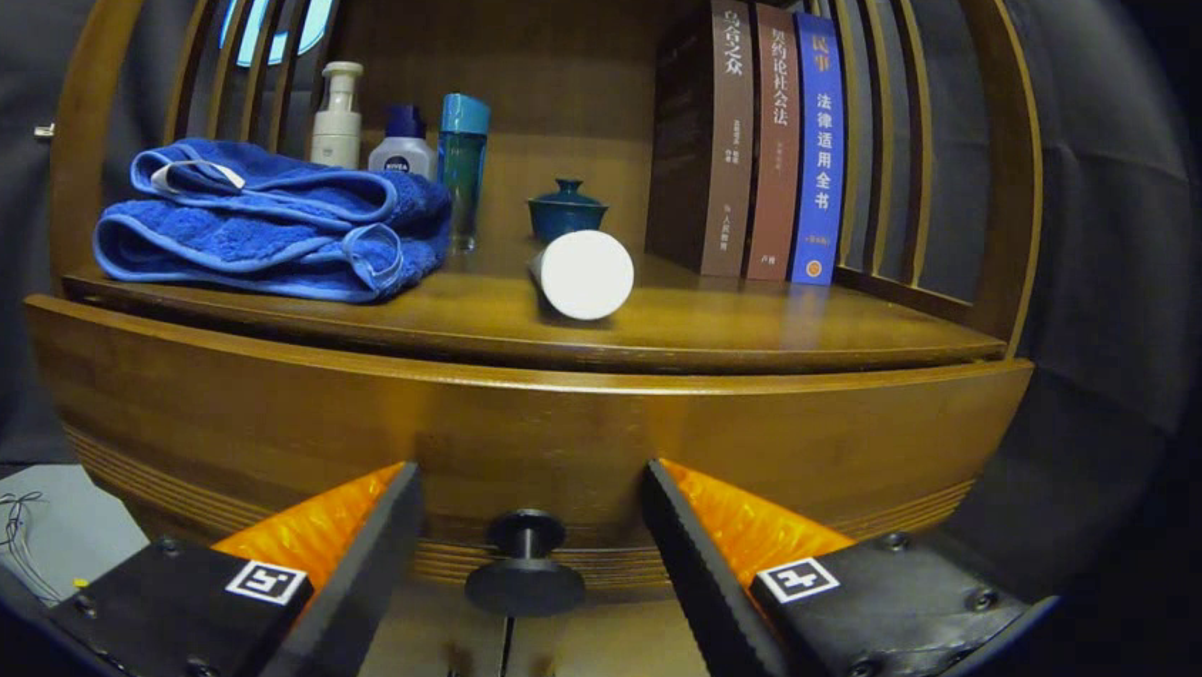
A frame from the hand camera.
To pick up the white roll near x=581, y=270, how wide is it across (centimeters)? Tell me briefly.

roughly 3.7 cm

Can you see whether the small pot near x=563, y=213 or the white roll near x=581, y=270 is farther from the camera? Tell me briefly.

That's the small pot.

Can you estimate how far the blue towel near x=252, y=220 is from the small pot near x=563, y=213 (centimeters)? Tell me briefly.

Around 24.7 cm.

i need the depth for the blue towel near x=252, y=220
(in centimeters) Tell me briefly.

Estimated at 18.3 cm.

